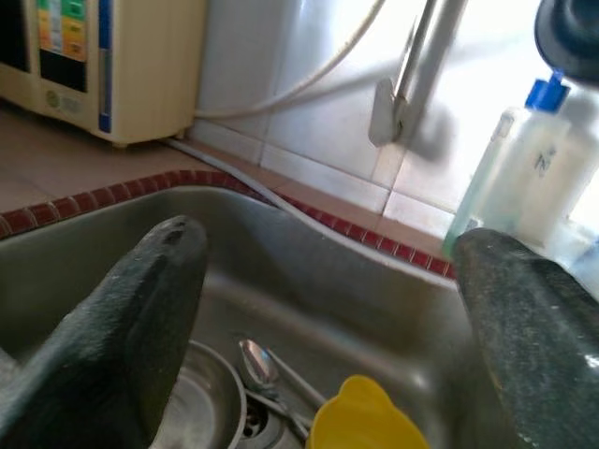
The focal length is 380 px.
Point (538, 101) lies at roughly 0.36 m from the camera.
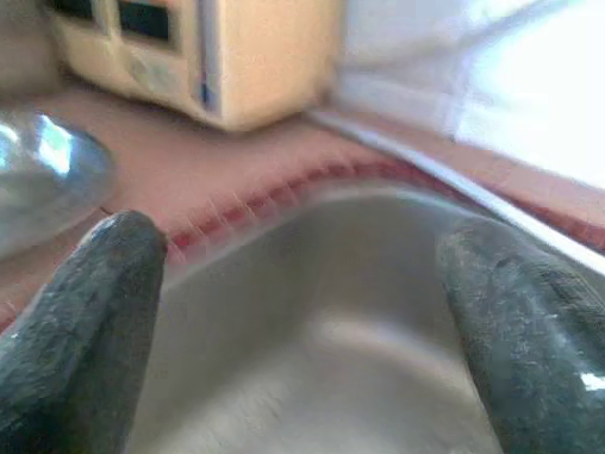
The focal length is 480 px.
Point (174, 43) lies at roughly 0.32 m from the camera.
